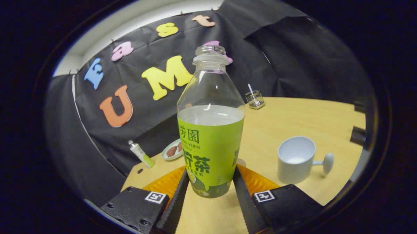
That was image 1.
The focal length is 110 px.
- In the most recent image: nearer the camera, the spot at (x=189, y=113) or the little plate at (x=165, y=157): The spot at (x=189, y=113)
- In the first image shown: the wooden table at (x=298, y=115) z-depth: 31.3 centimeters
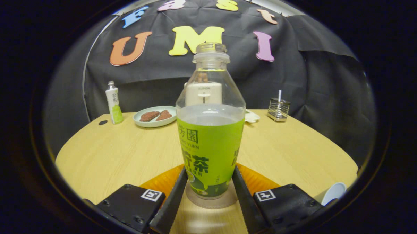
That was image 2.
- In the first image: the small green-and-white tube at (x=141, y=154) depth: 48.4 centimeters
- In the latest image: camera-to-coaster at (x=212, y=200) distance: 11.6 centimeters
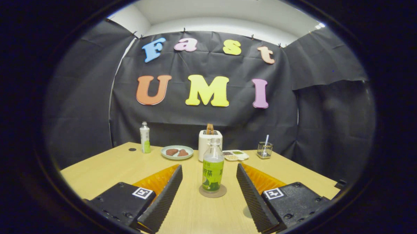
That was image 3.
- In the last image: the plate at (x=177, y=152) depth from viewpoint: 63.2 centimeters
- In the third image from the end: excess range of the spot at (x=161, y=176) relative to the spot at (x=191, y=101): 29.4 centimeters
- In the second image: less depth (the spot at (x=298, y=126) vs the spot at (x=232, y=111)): The spot at (x=232, y=111)
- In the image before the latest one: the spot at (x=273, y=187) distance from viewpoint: 6.9 centimeters
